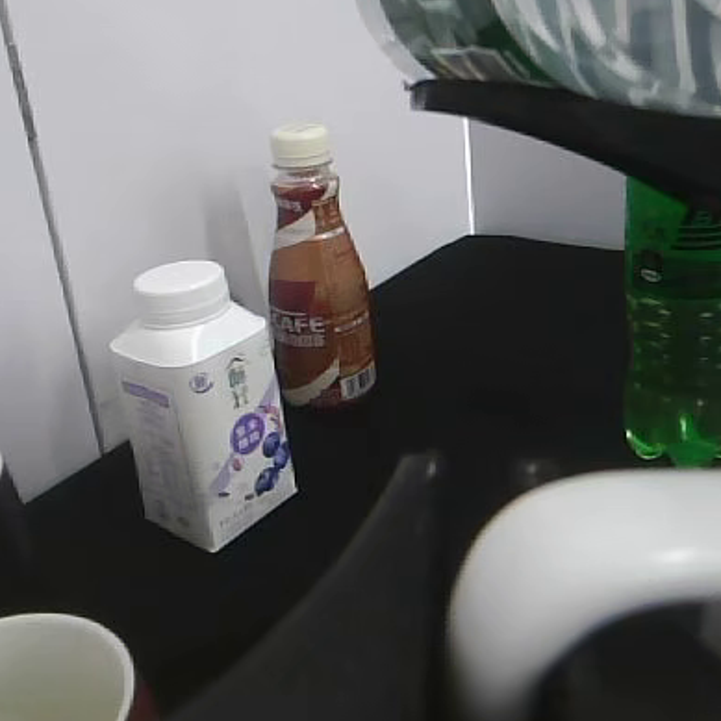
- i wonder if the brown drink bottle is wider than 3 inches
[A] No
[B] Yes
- A
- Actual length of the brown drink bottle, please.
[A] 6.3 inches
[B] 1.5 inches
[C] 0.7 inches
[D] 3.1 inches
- A
